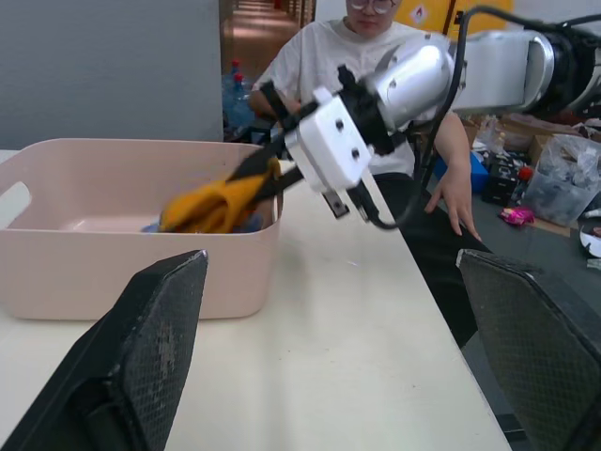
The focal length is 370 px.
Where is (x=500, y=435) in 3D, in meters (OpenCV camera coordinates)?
(0.133, 0.142, 0.248)

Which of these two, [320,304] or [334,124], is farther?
[320,304]

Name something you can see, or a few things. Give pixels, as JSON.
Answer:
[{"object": "seated person", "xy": [376, 66]}]

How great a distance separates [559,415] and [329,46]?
1.008m

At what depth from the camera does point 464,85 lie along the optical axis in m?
0.270

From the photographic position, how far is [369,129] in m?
0.269

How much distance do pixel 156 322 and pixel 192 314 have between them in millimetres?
22

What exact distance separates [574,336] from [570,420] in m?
0.015

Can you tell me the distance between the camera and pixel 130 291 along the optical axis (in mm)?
72

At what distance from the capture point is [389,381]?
0.912 ft

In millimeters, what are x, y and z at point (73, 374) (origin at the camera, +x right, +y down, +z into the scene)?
(-35, 23, 56)

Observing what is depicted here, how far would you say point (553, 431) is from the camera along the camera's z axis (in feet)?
0.217

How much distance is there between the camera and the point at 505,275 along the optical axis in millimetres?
80

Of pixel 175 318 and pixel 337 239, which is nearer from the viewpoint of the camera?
pixel 175 318

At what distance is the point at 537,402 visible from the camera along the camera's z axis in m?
0.070

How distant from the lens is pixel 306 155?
21.5 centimetres

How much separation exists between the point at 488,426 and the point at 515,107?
0.763 ft

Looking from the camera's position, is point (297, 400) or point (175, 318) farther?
point (297, 400)
